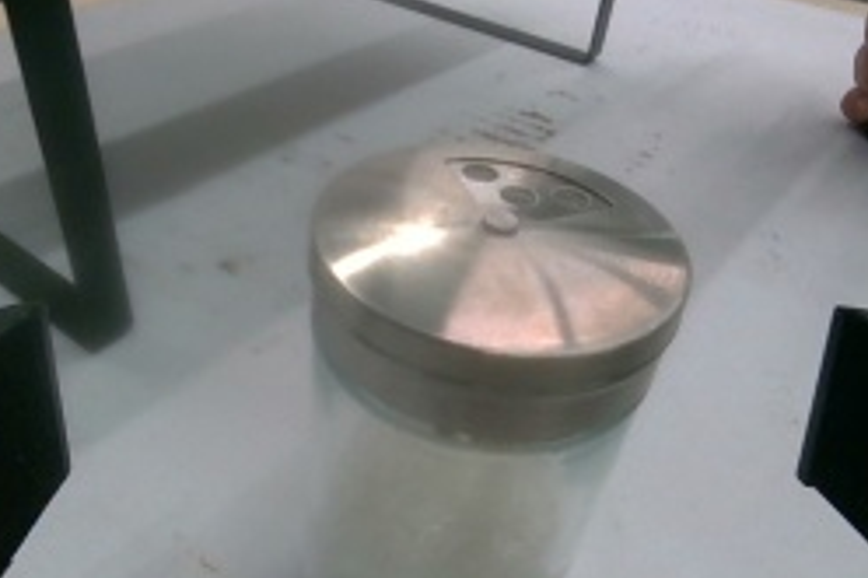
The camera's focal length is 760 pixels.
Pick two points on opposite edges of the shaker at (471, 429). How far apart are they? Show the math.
Actual span ≈ 4.1 cm
Endpoints: (319, 426), (624, 433)
Apparent span = √((624 − 319)² + (433 − 426)²) = 305 px
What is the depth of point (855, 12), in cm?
52.2
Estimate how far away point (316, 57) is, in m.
0.40
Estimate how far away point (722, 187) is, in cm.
31.8
